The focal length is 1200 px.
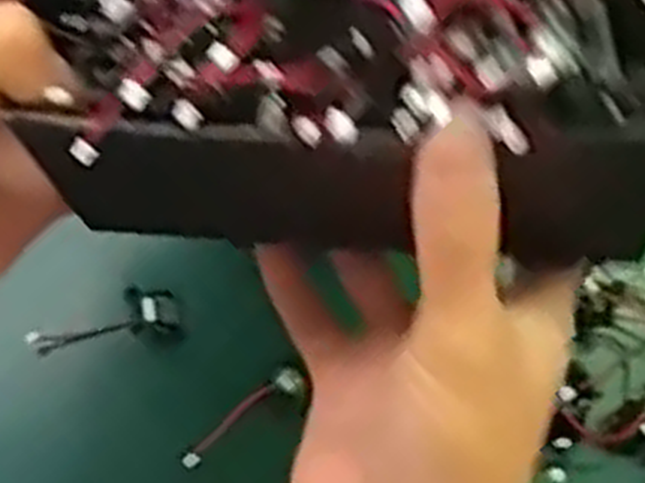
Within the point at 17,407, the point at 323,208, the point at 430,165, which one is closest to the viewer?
the point at 430,165

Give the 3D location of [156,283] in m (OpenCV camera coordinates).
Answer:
(-0.072, 0.018, 0.512)

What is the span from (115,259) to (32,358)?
5.6 centimetres

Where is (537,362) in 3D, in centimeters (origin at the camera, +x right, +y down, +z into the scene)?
(5.8, 3.3, 32.7)

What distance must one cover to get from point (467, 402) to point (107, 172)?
0.487 ft

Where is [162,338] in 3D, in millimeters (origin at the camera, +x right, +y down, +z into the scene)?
(-69, 42, 509)

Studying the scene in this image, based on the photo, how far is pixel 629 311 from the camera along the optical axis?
0.526 meters

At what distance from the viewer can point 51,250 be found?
0.508 m

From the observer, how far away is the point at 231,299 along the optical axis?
0.508 meters

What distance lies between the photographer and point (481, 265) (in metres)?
0.307

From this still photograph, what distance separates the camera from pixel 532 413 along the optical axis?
32.5 cm

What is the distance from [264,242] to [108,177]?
56 mm

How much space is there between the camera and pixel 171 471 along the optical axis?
1.645 ft

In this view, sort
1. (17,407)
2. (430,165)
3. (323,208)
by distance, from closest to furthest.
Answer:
(430,165) → (323,208) → (17,407)

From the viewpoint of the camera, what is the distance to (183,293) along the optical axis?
0.511 metres

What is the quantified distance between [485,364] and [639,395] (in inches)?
8.60

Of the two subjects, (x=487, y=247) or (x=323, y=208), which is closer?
(x=487, y=247)

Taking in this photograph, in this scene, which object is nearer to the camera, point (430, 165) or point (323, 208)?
point (430, 165)

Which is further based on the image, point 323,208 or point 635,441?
point 635,441

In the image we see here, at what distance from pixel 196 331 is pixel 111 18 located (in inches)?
8.09

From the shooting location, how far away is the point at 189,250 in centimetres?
51.2

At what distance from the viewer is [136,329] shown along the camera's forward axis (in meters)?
0.508

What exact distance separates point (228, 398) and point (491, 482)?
0.203 m
